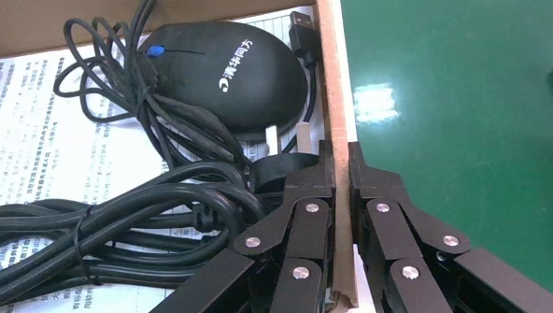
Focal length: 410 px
What is the true 3D distance from point 493,89 to point 313,186 (millimeters)?
=> 944
From the camera, how far is point 313,186 (millimeters)?
=> 127
I want to know how far point 486,66 is from the camera. Measure in millimeters.
=> 933
Pick the farther one: point 370,5 or point 448,144.
=> point 370,5
